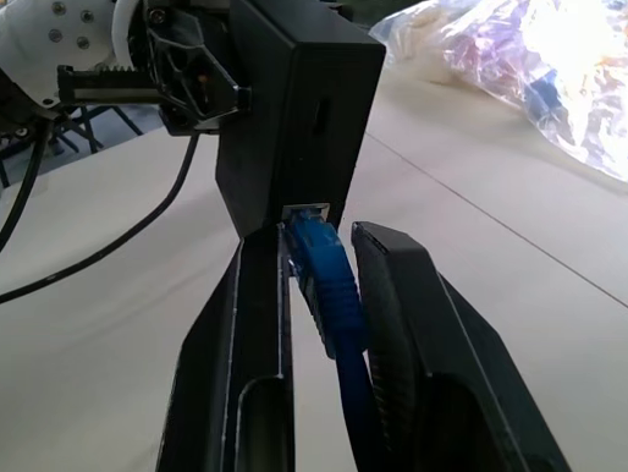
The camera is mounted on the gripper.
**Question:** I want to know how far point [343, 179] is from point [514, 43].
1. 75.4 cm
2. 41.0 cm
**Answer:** 2

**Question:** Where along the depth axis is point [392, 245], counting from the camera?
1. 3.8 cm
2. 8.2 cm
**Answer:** 2

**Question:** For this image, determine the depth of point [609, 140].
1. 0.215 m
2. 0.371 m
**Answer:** 2

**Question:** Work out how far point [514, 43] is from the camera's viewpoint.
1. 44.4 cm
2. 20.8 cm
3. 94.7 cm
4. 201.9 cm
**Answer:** 1

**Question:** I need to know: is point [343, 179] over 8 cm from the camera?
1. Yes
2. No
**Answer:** 1

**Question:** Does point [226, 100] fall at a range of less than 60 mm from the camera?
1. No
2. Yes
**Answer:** 1

